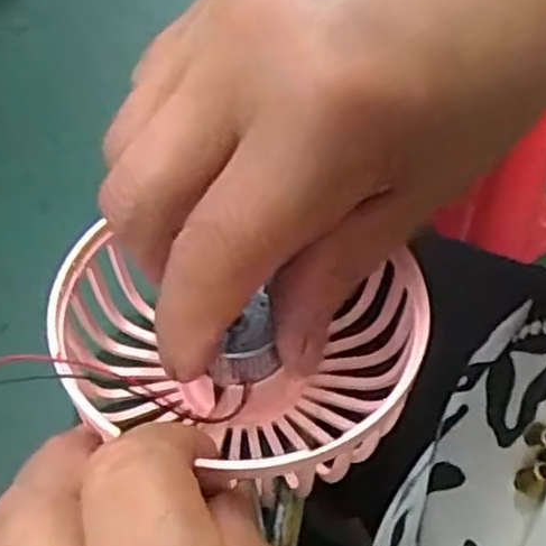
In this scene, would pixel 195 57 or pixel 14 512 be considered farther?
pixel 195 57

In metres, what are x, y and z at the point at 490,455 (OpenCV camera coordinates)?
(0.079, 0.066, 0.290)

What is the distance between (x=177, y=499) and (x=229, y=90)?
8.3 cm

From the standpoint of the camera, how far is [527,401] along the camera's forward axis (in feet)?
0.929

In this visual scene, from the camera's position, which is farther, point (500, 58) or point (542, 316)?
point (542, 316)

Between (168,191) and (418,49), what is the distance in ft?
0.191

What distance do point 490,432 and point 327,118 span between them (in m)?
0.178

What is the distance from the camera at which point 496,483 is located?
279 millimetres

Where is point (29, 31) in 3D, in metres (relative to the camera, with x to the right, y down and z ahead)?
(-0.096, -0.095, 0.322)

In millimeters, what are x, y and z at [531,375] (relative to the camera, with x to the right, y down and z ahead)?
(92, 36, 287)

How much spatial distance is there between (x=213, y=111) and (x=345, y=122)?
0.093ft

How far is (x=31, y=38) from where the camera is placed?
32.1cm

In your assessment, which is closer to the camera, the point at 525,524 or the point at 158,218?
the point at 158,218

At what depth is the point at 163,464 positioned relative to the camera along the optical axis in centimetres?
14.0

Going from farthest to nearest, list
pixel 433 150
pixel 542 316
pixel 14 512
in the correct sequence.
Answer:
pixel 542 316, pixel 433 150, pixel 14 512

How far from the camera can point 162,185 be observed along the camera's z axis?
17.3 cm

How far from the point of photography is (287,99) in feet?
0.525

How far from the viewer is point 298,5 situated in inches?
6.64

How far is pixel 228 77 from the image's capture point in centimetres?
16.9

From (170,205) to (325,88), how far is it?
0.139 ft

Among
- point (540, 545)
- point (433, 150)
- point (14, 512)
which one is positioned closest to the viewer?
point (14, 512)

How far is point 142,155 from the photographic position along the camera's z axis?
17.7cm
